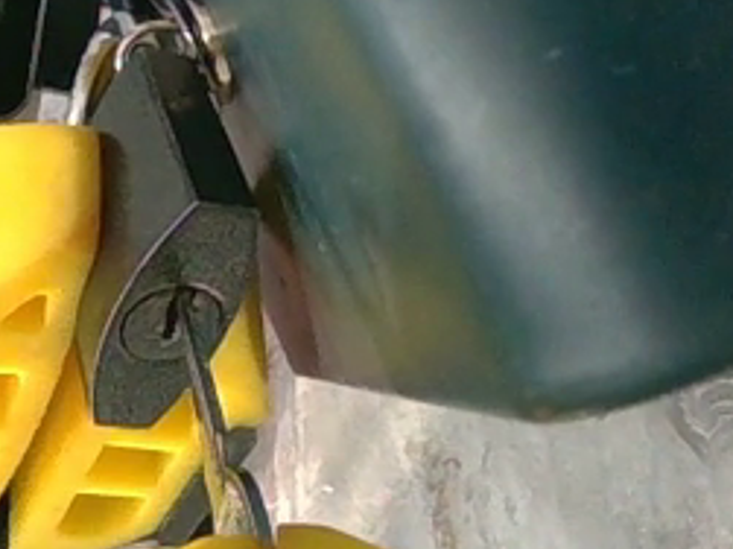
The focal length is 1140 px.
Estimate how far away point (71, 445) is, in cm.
14.1
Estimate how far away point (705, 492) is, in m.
0.230
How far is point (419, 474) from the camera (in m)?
0.356
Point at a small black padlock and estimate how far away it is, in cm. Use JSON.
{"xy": [176, 197], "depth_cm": 11.0}
